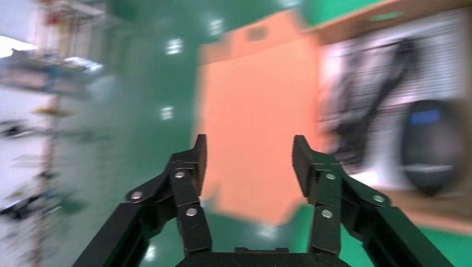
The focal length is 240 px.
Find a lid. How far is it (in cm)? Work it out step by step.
Pixel: (250, 127)
Edge pixels: (256, 22), (264, 222)
Apparent size = √((264 - 256)² + (222 - 22)²) = 200 px
Physical size ≈ 37.4 cm
Depth = focal length · physical size / apparent size = 240 · 37.4 / 200 = 44.9 cm
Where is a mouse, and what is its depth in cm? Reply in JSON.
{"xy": [431, 145], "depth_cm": 27.0}
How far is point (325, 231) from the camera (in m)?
0.085
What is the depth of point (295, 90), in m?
0.404
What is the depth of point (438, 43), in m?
0.274
